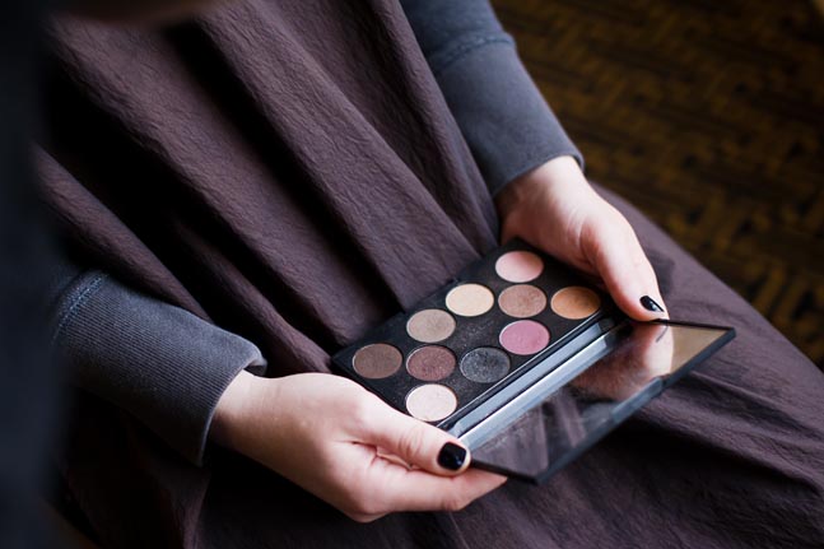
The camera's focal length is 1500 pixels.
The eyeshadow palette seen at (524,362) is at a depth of 656 millimetres.
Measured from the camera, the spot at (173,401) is 649 millimetres away.
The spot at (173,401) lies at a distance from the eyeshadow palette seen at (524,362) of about 154 millimetres.
